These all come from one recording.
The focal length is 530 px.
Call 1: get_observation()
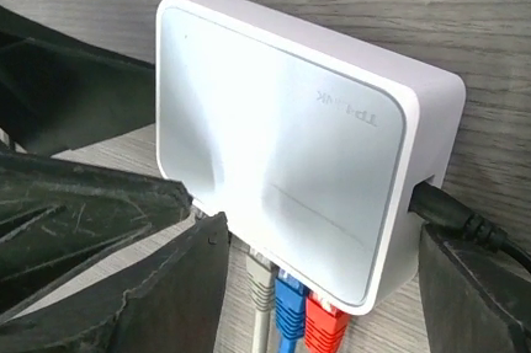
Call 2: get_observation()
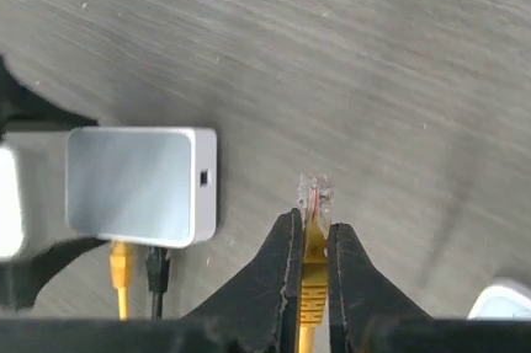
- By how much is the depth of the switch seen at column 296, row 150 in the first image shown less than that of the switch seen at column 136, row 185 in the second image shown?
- 7.2 inches
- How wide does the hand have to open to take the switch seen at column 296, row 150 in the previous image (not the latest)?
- 2.8 inches
